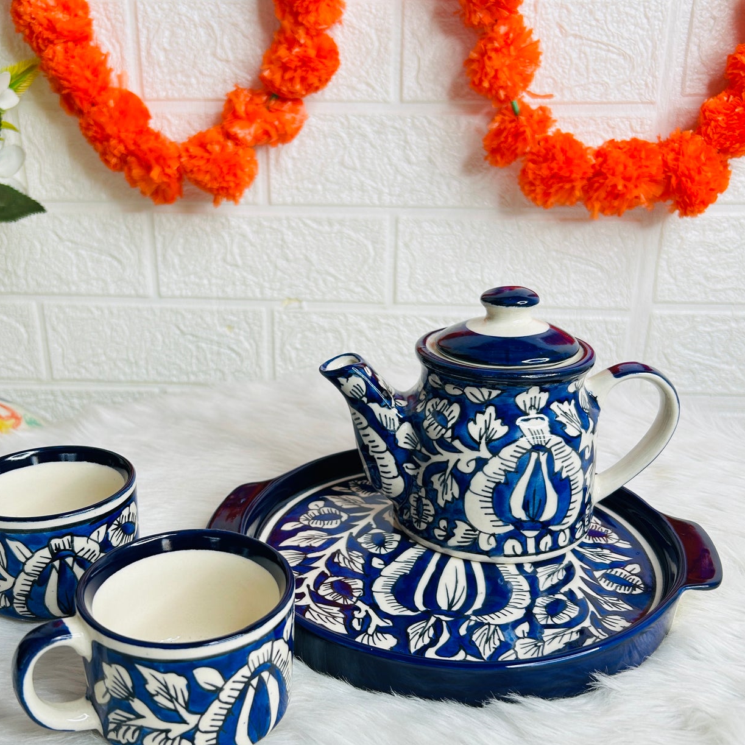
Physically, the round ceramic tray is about 253 millimeters in length.
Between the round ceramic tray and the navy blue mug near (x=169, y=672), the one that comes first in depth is the navy blue mug.
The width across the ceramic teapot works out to 158 millimeters.
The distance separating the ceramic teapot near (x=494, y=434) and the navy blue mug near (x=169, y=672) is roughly 203 millimeters.
